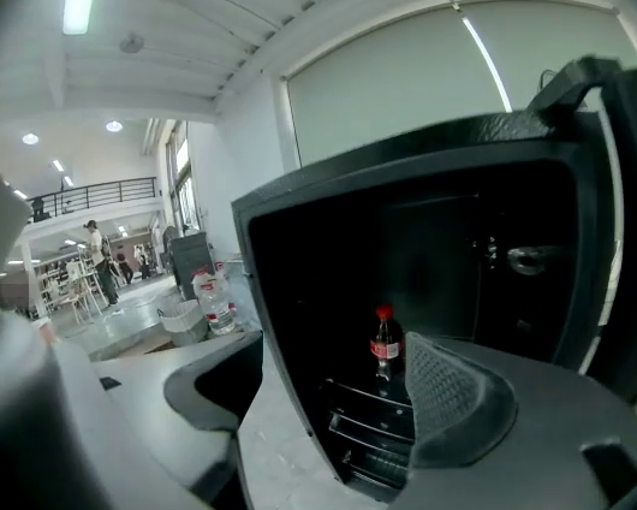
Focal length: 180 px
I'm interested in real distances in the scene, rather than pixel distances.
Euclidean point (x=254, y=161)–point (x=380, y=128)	4.2 ft
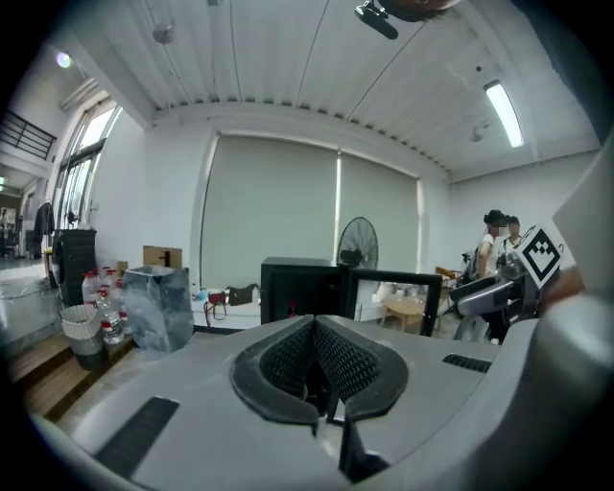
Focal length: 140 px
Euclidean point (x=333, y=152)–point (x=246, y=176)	4.2 ft
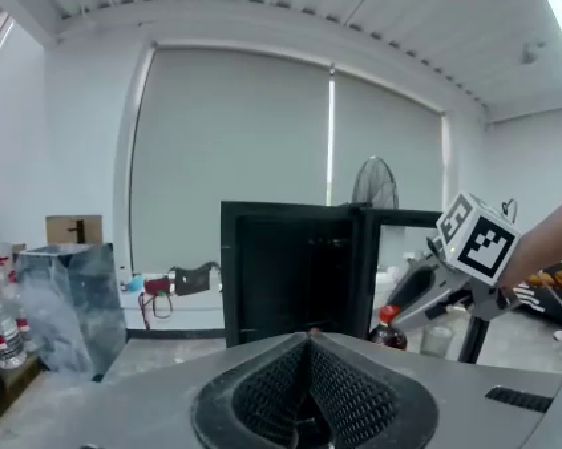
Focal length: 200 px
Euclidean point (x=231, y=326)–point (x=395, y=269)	1.5 ft
